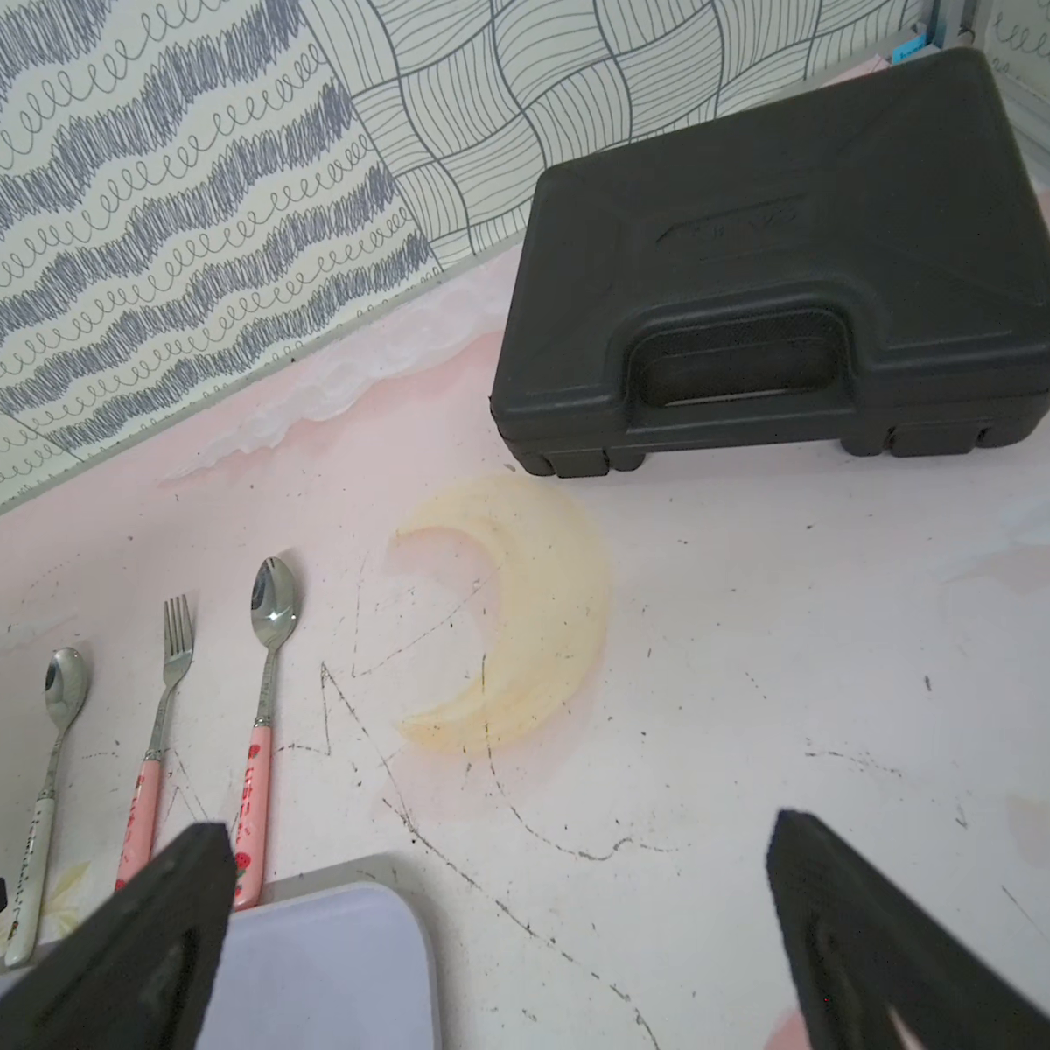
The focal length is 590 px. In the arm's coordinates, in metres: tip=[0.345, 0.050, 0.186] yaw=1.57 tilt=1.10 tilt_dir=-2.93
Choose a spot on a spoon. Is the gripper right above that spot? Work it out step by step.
Spoon: at (276, 584)
Going straight down, the gripper lands at: (665, 907)
Error right in the picture ≈ -0.213 m
Error up in the picture ≈ 0.163 m
Picture right, in the arm's axes = (cos(yaw), sin(yaw)) = (cos(1.57), sin(1.57)) = (0.001, 1.000)
Picture up, in the arm's axes = (-sin(yaw), cos(yaw)) = (-1.000, 0.001)
Move = error right × picture right + error up × picture up = -0.213 × (0.001, 1.000) + 0.163 × (-1.000, 0.001) = (-0.163, -0.213) m
Target = tip + move = (0.345, 0.050) + (-0.163, -0.213) = (0.182, -0.163) m
Length of the move = √((-0.163)² + (-0.213)²) = 0.268 m
Lined up (within 0.02 m)? 0.268 ≥ 0.02, so no
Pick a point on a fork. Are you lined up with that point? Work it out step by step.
Fork: at (178, 618)
Going straight down, the gripper lands at: (665, 907)
Error right in the picture ≈ -0.309 m
Error up in the picture ≈ 0.163 m
Picture right, in the arm's axes = (cos(yaw), sin(yaw)) = (cos(1.57), sin(1.57)) = (0.001, 1.000)
Picture up, in the arm's axes = (-sin(yaw), cos(yaw)) = (-1.000, 0.001)
Move = error right × picture right + error up × picture up = -0.309 × (0.001, 1.000) + 0.163 × (-1.000, 0.001) = (-0.163, -0.309) m
Target = tip + move = (0.345, 0.050) + (-0.163, -0.309) = (0.182, -0.259) m
Length of the move = √((-0.163)² + (-0.309)²) = 0.349 m
Lined up (within 0.02 m)? 0.349 ≥ 0.02, so no
